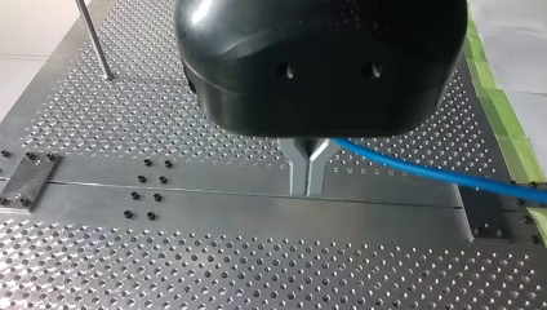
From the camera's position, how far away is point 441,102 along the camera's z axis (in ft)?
2.226

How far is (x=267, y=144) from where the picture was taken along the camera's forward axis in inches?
23.86

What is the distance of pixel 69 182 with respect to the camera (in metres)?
0.550

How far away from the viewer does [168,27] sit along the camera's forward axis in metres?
0.815

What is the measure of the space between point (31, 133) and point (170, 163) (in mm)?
232

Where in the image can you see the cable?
[439,173]

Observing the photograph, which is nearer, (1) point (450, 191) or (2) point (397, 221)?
(2) point (397, 221)

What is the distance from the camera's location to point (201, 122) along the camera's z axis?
63.5cm

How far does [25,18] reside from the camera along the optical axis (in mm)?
1654

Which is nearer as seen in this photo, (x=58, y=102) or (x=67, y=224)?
(x=67, y=224)

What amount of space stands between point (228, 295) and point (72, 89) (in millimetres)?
470

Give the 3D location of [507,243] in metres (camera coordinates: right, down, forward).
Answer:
(0.293, 0.097, 0.502)

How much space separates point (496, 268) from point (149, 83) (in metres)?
0.604

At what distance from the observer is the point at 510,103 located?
677 mm

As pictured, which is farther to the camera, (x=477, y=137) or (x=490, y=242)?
(x=477, y=137)

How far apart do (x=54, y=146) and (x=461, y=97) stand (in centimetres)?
66.9

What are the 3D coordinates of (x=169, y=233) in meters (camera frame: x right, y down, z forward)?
(-0.138, 0.084, 0.501)

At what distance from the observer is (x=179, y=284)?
1.500ft
